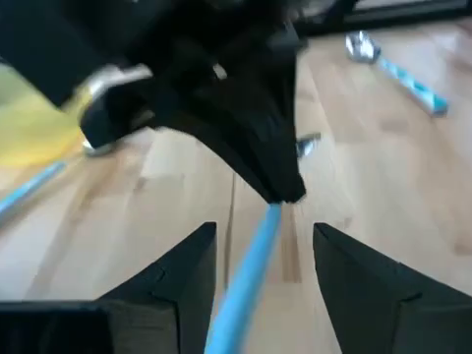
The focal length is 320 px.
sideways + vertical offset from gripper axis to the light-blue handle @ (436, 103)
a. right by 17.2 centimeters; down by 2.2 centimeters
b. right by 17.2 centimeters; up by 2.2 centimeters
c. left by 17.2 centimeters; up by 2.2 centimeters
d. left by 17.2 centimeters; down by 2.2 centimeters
b.
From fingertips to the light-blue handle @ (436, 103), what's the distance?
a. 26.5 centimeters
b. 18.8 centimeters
a.
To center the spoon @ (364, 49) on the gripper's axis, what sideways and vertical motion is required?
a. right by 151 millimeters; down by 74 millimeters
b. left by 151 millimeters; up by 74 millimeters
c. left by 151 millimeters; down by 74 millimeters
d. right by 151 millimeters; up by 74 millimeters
d.
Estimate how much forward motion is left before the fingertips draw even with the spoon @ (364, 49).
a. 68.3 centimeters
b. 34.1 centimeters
b.
